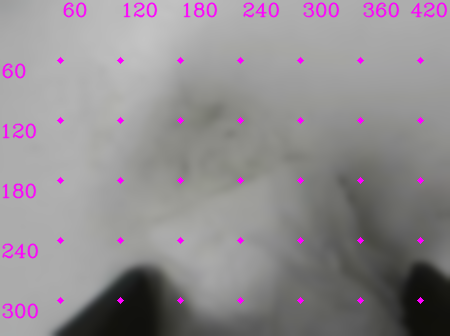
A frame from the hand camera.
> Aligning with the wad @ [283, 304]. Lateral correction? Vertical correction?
right by 0.1 centimeters, then up by 1.3 centimeters
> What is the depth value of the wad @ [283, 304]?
10.0 centimeters
